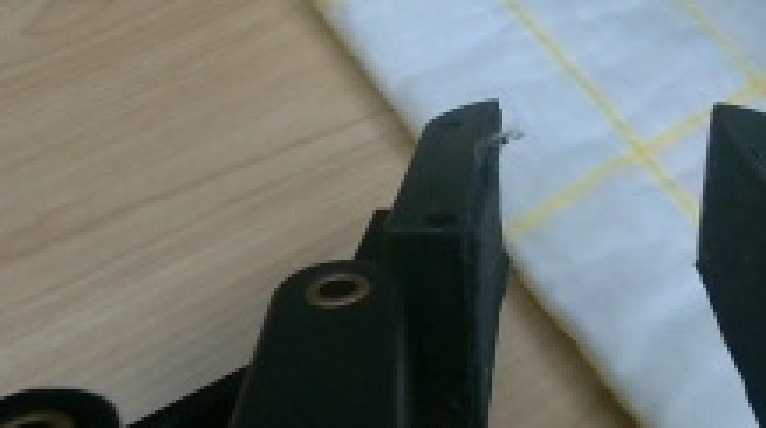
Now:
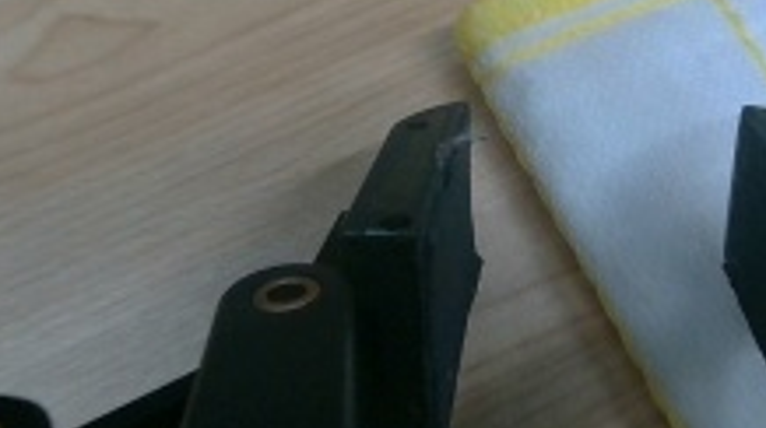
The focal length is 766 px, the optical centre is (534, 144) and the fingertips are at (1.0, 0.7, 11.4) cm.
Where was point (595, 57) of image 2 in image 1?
out of view
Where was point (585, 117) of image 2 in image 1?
[386, 20]
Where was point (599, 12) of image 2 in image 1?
out of view
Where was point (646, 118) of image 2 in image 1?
[424, 18]
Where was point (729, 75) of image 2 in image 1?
out of view
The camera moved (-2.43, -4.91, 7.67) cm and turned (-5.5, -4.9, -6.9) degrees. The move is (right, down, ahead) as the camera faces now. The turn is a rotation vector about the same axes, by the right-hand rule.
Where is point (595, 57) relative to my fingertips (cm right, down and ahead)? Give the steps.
Match in image 1: out of view, so can't triangulate
Depth ~ 11.4 cm
Right of the camera = (x - centre x) * depth / focal length = (595 - 534) * 11.4 / 766 = 0.9 cm
Down from the camera = (y - centre y) * depth / focal length = (57 - 144) * 11.4 / 766 = -1.3 cm
From the fingertips = (right, down, depth) - fingertips = (0.9, -1.3, 11.4) - (1.0, 0.7, 11.4) = (-0.1, -2.0, 0.0) cm
If I closed now, would that point be between the fingertips? no
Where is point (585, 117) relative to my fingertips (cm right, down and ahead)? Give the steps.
Match in image 1: (386, 20)
Lens distortion: small
With the camera's turn undone = (386, 20) rotated by (5.5, 4.9, 6.9) degrees = (471, -68)
Shift in y = -68 - 117 = -185 px
Pixels from centre = -68 - 144 = -212 px
Depth = (focal length * move down - pixels from centre * move ahead) / shift = (766 * (-4.91) - (-212) * 7.67) / (-185) = (-3761.06 - (-1626.04)) / (-185) = -2135.02 / (-185) = 11.5 cm
Right of the camera = (x - centre x) * depth / focal length = (585 - 534) * 11.5 / 766 = 0.8 cm
Down from the camera = (y - centre y) * depth / focal length = (117 - 144) * 11.5 / 766 = -0.4 cm
From the fingertips = (right, down, depth) - fingertips = (0.8, -0.4, 11.5) - (1.0, 0.7, 11.4) = (-0.2, -1.1, 0.1) cm
If I closed now, would that point be between the fingertips? maybe
